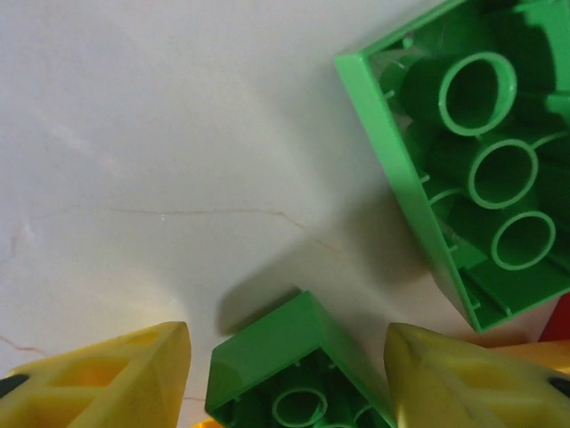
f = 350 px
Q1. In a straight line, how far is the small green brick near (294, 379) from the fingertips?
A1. 17 mm

